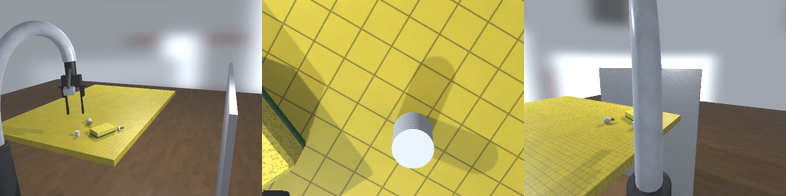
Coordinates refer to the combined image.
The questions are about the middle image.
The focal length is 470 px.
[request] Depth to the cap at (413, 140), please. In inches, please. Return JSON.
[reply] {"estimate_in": 8.3}
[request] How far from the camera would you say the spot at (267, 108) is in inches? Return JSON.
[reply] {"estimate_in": 8.7}
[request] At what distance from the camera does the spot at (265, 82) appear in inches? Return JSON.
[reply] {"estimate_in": 9.1}
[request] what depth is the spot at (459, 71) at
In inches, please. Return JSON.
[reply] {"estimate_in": 8.9}
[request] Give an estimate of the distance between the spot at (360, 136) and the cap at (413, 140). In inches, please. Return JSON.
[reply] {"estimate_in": 1.4}
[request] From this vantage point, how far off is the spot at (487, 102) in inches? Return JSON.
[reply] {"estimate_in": 9.0}
